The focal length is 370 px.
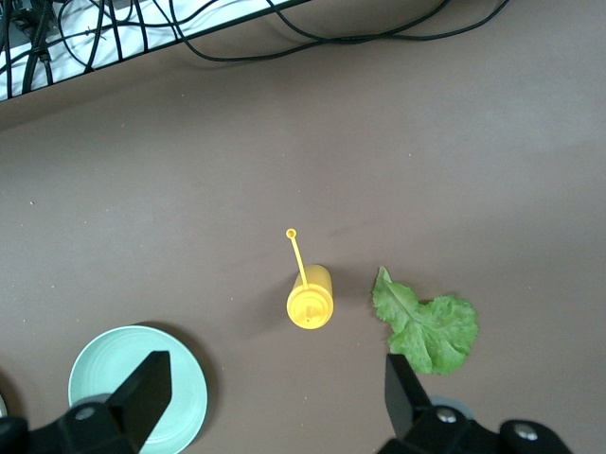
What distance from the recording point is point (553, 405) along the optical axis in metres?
0.50

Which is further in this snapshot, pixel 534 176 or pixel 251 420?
pixel 251 420

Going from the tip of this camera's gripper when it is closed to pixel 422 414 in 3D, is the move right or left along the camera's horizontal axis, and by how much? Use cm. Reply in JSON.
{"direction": "right", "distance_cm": 4.6}

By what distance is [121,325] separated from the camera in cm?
53.0

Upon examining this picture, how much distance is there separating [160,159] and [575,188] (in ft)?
1.87

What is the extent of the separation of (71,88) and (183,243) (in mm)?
275

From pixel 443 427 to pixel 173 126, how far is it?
511 mm

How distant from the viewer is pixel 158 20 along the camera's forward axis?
0.51 m

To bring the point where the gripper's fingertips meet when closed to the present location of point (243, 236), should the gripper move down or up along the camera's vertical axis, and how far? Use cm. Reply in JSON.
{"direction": "up", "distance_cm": 4.8}

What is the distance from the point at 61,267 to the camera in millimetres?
532

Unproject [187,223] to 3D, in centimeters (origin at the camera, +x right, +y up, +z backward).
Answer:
(-16.8, 0.7, -51.8)

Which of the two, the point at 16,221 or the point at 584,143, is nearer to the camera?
the point at 584,143

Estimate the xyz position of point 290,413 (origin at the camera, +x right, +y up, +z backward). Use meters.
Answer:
(-0.022, -0.266, -0.522)

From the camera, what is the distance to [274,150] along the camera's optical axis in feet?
1.66

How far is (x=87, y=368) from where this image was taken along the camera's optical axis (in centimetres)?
52.1

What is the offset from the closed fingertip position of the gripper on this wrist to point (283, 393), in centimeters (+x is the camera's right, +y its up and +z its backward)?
(-2.1, -17.7, -35.8)

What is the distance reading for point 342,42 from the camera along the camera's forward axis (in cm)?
49.4

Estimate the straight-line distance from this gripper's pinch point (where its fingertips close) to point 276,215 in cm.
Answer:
35.6

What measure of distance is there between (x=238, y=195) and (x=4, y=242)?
35.8 centimetres

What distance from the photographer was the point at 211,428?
1.739ft

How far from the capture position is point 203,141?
0.51m

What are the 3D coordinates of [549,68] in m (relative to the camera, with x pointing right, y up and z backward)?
(0.324, 0.213, -0.481)

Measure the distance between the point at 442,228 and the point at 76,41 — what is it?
22.79 inches

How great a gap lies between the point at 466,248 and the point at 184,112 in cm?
43.4
